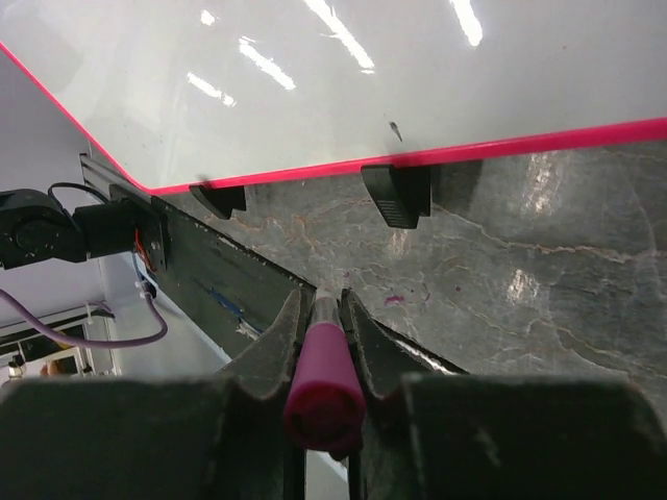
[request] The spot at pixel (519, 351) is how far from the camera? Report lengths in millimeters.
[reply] 162 mm.
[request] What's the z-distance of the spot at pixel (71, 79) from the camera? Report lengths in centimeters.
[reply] 25.7 cm.
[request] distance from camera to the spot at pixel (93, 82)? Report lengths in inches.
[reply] 9.7 in.
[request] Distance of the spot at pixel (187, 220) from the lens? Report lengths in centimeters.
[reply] 39.3 cm.
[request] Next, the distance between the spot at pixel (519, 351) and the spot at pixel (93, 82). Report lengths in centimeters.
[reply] 27.6 cm.
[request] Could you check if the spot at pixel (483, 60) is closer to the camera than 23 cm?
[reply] Yes.
